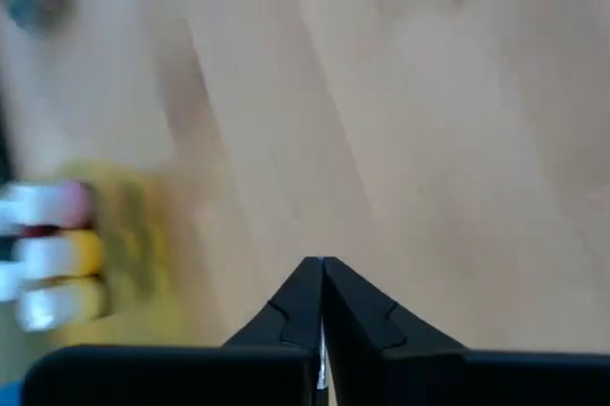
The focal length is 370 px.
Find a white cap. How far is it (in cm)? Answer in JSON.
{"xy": [46, 254], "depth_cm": 22.7}
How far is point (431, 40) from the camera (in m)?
0.206
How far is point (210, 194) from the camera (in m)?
0.282
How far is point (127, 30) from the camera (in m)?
0.318
